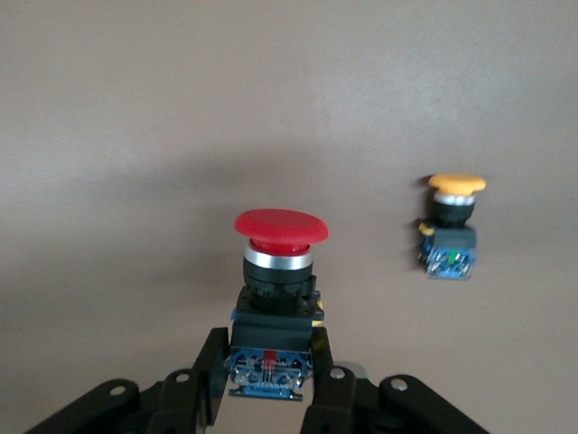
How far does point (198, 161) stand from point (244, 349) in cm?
18.0

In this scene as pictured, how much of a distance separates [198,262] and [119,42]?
18.5 cm

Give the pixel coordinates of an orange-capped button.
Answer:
(449, 227)

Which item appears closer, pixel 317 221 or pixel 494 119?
pixel 317 221

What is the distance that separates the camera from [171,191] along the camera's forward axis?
0.29 metres

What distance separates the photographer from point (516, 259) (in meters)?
0.29

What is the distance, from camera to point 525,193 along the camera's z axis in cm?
27.4

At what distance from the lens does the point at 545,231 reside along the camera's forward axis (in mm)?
280

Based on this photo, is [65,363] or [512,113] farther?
[65,363]

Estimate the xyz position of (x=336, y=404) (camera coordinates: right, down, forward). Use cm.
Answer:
(1.3, 5.3, 10.0)

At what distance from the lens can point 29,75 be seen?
0.904 feet

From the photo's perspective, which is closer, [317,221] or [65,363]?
[317,221]

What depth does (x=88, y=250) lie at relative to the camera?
307mm

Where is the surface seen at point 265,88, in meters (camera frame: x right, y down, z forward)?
(-0.020, -0.100, 0.267)

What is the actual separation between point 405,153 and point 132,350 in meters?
0.30

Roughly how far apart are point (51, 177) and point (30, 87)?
0.238 feet

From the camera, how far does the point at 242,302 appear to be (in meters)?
0.15

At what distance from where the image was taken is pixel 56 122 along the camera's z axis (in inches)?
11.14
